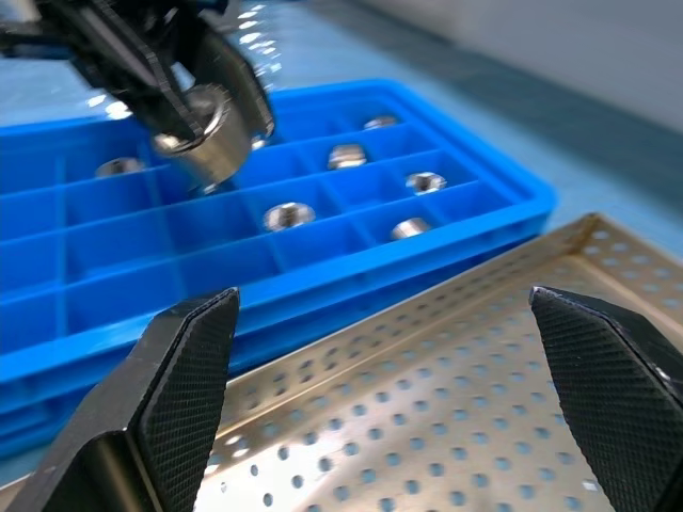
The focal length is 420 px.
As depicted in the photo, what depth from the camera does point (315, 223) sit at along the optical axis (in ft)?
0.860

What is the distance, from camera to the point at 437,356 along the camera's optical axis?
0.244 m

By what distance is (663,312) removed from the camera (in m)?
0.272

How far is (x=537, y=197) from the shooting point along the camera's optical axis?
0.892ft

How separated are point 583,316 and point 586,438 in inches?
0.92

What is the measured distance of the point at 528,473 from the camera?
198 mm

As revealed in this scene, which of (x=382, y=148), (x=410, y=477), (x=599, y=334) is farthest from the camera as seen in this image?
(x=382, y=148)

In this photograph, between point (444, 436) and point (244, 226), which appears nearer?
point (444, 436)

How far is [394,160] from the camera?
1.072 feet

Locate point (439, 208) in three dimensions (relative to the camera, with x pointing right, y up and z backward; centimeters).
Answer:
(7.6, 3.7, -30.3)

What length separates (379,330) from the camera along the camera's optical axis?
0.737 feet

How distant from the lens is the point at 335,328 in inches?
9.38

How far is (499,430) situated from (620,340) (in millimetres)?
164

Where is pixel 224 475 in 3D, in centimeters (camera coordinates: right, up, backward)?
(-4.9, -9.7, -18.8)

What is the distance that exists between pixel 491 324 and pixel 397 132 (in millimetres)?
192

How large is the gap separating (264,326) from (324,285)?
0.116 ft

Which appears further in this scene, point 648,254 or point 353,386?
point 648,254

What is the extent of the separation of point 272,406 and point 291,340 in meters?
0.035

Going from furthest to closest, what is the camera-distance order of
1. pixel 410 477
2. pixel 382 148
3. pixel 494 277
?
pixel 382 148
pixel 494 277
pixel 410 477

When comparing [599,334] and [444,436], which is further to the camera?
[444,436]

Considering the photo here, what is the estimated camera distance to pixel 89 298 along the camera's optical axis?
8.41 inches

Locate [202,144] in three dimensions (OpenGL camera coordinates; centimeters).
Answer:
(-4.3, 3.8, -13.7)

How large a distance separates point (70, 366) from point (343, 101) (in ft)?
1.017
